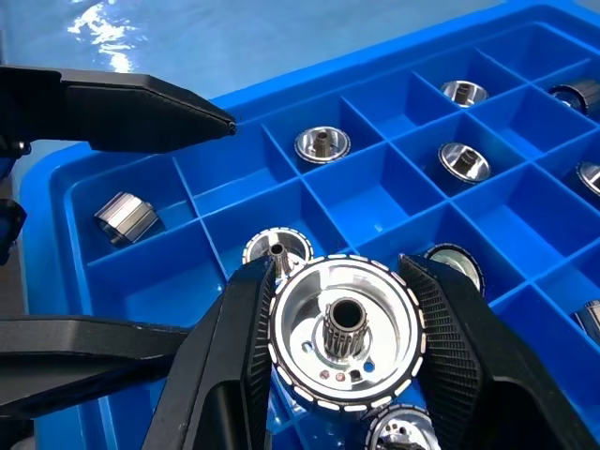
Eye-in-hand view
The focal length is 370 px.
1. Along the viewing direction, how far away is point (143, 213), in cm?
About 19.0 centimetres
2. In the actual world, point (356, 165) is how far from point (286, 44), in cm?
About 21.6 centimetres
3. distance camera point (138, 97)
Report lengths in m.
About 0.120 metres
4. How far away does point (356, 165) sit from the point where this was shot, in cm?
About 21.1 centimetres
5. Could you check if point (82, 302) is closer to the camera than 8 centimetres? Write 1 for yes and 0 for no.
0
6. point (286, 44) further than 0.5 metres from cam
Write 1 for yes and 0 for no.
0
